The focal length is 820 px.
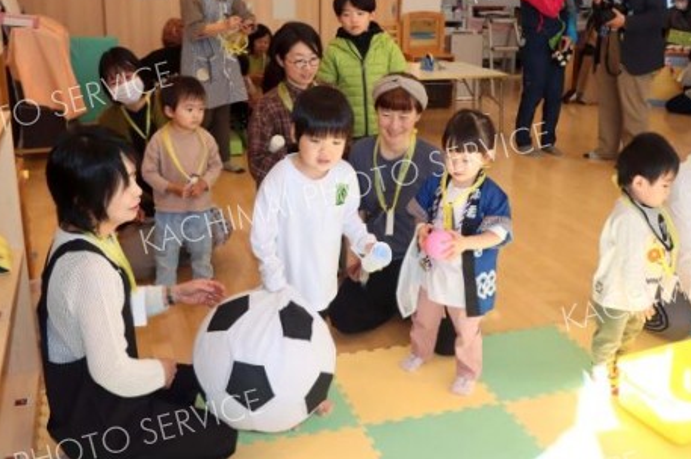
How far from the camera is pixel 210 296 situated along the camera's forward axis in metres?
2.23

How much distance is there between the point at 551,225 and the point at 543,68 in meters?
1.79

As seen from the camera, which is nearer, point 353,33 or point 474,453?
point 474,453

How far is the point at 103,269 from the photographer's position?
1948 millimetres

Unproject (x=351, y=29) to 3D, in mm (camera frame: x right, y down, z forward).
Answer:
(26, -860, 3494)

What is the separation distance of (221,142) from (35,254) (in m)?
1.88

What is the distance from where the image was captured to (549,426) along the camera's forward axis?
97.5 inches

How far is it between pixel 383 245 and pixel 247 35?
3414 mm

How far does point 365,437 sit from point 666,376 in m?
0.98

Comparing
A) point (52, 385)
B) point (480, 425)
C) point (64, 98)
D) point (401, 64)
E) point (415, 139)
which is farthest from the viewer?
point (64, 98)

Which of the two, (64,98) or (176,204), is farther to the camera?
(64,98)

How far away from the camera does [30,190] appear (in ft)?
16.2

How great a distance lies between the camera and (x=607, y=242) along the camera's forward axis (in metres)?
2.59

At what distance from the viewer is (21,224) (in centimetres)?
259

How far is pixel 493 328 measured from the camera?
312cm

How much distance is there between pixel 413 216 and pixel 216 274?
3.72 ft

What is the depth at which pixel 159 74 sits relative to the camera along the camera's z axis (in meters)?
5.47

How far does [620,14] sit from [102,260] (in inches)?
168

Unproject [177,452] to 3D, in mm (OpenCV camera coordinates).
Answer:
(-441, 586, 2177)

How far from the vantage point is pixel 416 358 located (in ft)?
9.23

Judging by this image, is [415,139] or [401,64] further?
[401,64]

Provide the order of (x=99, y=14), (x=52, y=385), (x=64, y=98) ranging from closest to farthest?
(x=52, y=385)
(x=64, y=98)
(x=99, y=14)

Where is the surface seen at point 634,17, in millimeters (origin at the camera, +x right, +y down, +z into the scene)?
(1848, -1359, 5187)
